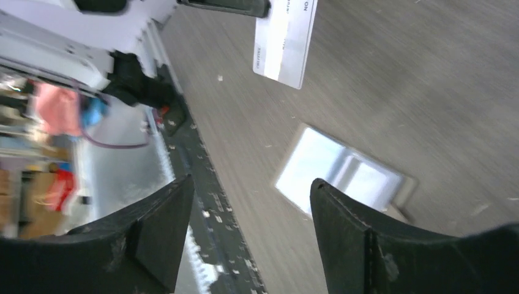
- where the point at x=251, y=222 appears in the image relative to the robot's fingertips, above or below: Below.
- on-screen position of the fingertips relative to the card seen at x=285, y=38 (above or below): Below.
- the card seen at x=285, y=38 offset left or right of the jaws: Right: 0.026 metres.
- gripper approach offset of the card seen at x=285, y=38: 0.119 metres.
